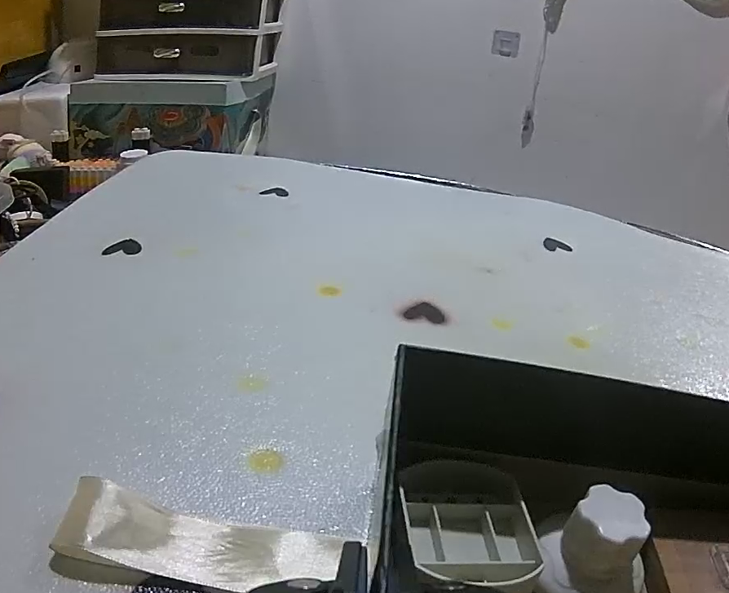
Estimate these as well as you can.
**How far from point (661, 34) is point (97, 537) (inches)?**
Around 54 inches

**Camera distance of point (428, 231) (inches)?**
Around 20 inches

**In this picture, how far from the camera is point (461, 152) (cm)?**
Around 132 centimetres

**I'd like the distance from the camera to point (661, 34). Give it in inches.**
Around 44 inches

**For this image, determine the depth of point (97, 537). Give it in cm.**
Around 20 centimetres

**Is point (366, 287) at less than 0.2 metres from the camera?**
No

